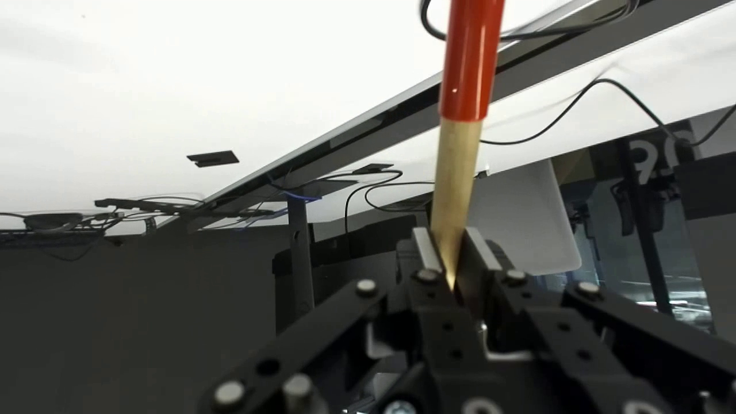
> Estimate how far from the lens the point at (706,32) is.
54.3 centimeters
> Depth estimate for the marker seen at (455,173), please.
14.5 centimeters
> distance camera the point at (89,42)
37.9 centimeters
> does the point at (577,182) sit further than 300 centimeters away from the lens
yes
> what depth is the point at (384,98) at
61.9 centimeters
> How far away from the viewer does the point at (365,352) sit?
11.9 centimeters
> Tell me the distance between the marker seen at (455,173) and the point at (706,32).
60.6 centimeters
